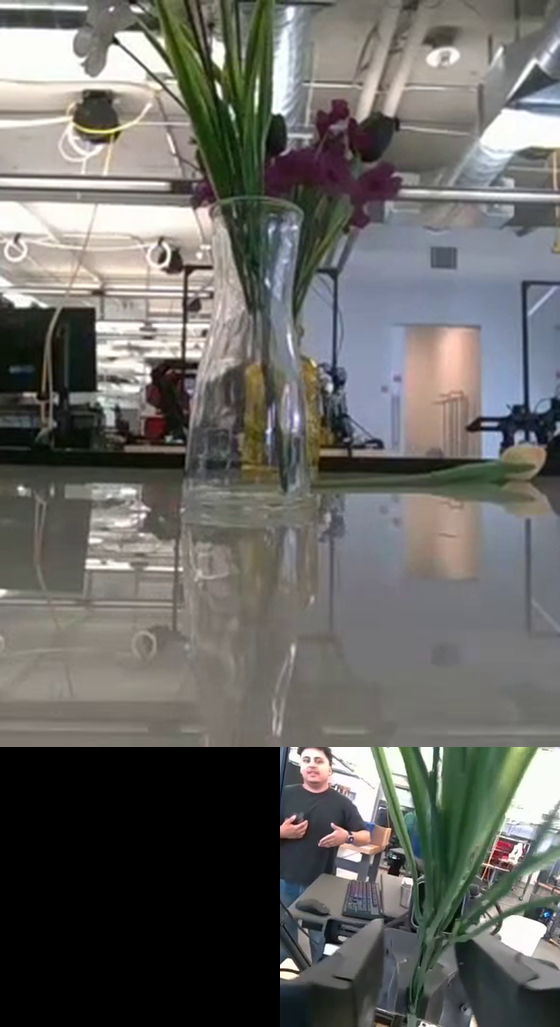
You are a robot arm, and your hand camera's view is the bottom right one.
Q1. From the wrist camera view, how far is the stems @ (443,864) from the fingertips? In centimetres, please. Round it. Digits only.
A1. 3

